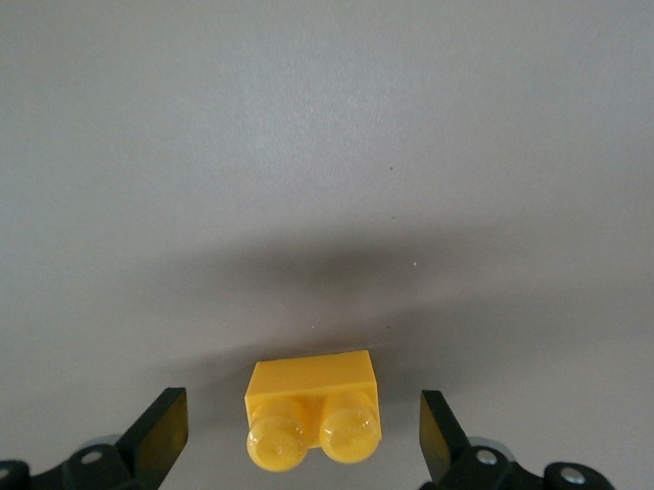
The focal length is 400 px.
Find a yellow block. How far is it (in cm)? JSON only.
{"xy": [305, 402], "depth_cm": 18.7}
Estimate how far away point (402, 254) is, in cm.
21.1
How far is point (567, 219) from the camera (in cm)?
21.1
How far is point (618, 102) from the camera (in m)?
0.202
